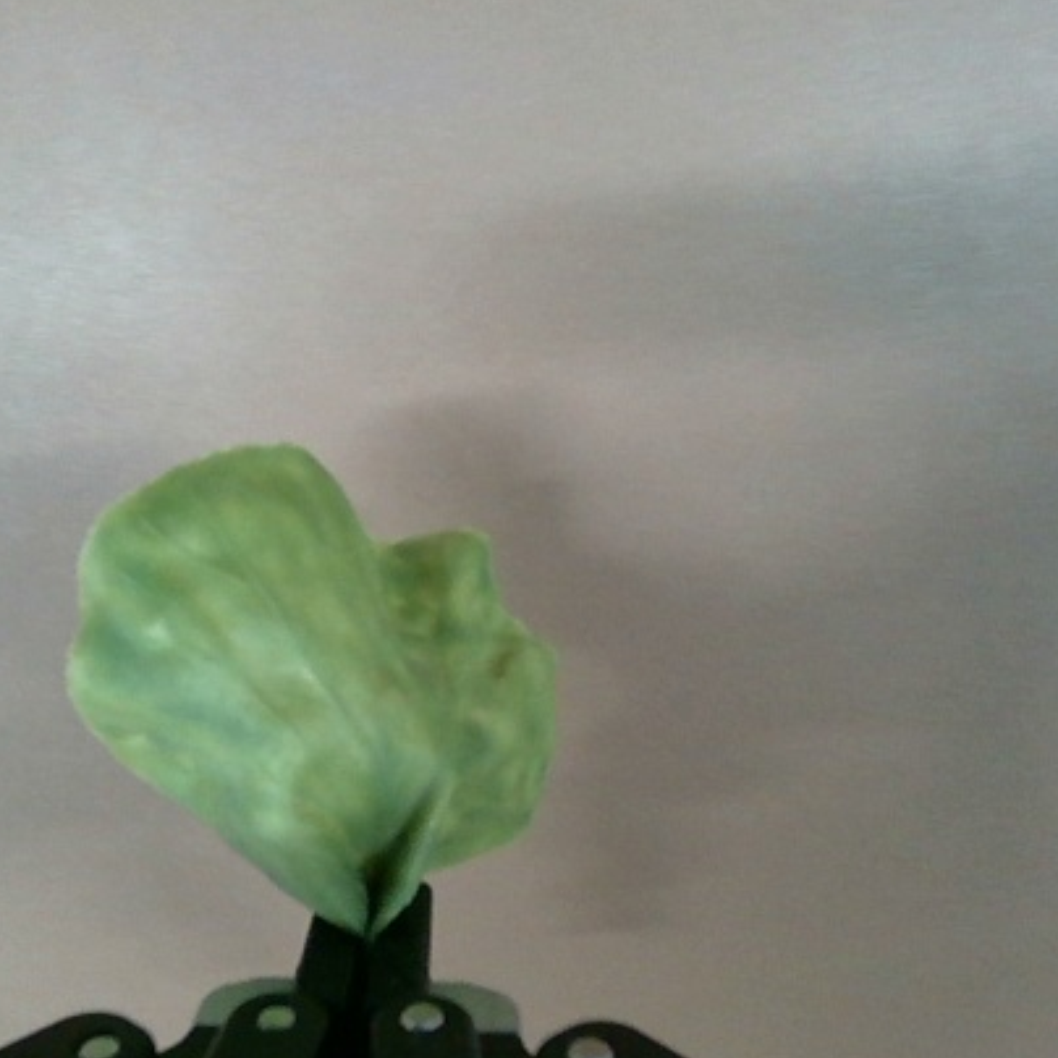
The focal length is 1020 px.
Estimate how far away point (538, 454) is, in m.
0.235
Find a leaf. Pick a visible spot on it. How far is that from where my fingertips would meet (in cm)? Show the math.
Where the fingertips would meet: at (374, 971), depth ≈ 16.4 cm
Leaf: at (333, 692), depth ≈ 13.6 cm
Ahead = object depth - fingertip depth = 13.6 - 16.4 = -2.8 cm
Right of the fingertips ≈ -0.4 cm
Down from the fingertips ≈ -4.8 cm
Straight-line distance = √(ahead² + right² + down²) = √((-2.8)² + (-0.4)² + (-4.8)²) = 5.6 cm
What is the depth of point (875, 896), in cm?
26.9
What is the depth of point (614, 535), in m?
0.240
